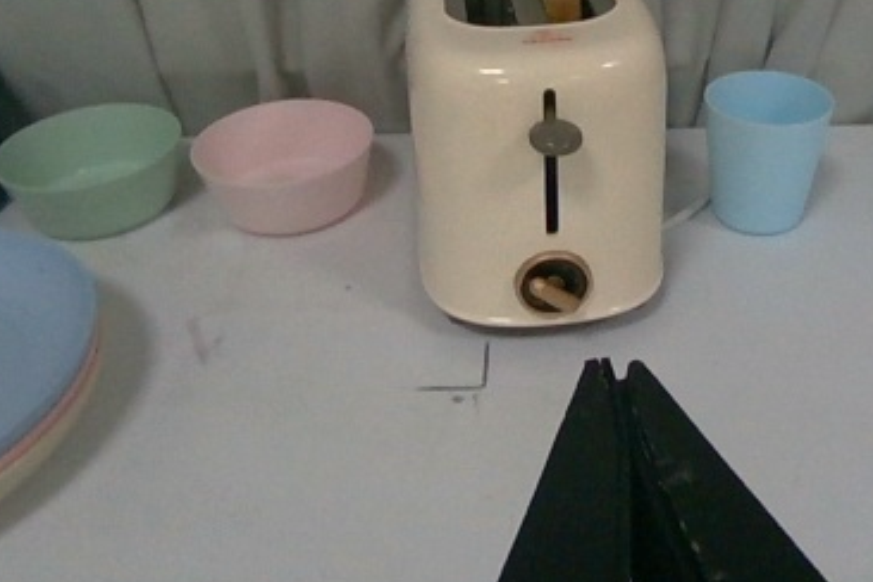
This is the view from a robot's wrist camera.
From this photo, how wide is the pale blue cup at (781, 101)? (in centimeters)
6.5
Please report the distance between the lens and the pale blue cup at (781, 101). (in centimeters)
59.9
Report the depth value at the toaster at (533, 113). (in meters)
0.440
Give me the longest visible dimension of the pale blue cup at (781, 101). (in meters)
0.102
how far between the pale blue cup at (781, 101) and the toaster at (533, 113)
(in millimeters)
227
